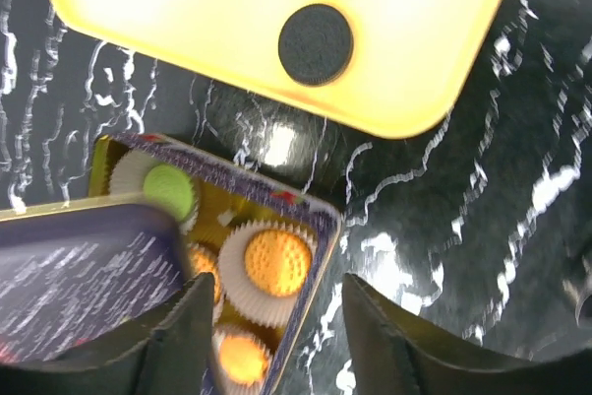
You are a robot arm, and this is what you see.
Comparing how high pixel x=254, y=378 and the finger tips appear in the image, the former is lower.
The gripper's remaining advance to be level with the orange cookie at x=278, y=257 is 0.078 m.
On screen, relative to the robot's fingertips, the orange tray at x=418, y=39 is higher.
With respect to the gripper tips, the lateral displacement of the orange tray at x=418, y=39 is 0.082 m right.
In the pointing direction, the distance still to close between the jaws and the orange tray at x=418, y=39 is 0.147 m.
